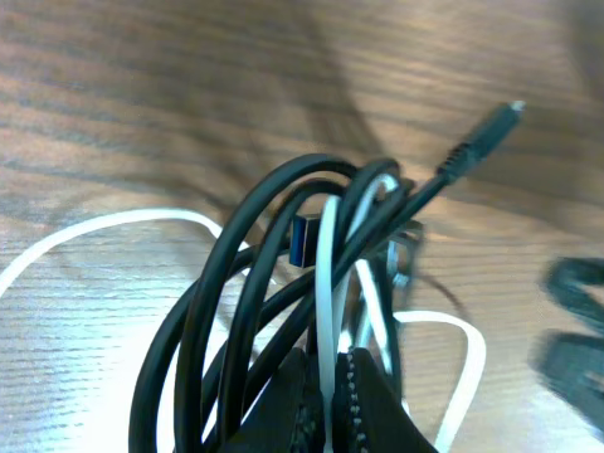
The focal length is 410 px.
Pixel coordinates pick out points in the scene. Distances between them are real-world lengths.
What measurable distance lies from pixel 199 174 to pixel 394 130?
0.099 metres

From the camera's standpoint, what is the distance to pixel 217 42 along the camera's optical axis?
17.8 cm

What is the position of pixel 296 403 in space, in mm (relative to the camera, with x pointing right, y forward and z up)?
(-1, 68, -30)

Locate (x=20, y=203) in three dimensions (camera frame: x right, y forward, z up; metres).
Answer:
(-0.108, 0.163, 0.009)

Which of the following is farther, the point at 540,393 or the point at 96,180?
the point at 540,393

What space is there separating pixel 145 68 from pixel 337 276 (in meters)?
0.132

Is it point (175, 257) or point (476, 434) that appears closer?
point (175, 257)

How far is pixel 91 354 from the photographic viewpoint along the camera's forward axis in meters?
0.176

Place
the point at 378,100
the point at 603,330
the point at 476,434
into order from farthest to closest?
the point at 476,434 > the point at 378,100 > the point at 603,330

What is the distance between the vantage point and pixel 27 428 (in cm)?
17.2

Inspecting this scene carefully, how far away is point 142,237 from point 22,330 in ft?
0.190

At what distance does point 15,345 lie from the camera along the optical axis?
16.8cm

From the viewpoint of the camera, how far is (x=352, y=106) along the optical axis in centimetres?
19.8

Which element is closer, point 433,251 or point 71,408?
point 71,408

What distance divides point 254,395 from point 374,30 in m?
0.176

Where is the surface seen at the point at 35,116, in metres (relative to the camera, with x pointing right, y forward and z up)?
(-0.101, 0.162, 0.042)

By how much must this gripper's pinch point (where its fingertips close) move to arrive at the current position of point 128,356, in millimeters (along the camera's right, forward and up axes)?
(-80, 86, -22)

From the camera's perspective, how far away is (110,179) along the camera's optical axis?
0.171 metres

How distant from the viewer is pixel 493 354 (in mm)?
240

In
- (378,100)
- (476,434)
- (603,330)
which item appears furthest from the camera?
(476,434)

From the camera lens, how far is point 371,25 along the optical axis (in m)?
0.197

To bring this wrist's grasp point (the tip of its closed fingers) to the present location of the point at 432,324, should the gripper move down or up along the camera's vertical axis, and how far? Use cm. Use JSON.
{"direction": "down", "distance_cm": 2.1}

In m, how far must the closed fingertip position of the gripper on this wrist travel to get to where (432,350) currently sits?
0.153

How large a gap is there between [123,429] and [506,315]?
0.213 m

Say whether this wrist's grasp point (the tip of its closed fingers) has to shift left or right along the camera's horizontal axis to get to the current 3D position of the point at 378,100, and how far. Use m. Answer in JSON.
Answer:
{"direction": "right", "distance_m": 0.033}

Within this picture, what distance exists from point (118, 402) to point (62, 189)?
0.093m

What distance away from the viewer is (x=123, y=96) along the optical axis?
6.68 inches
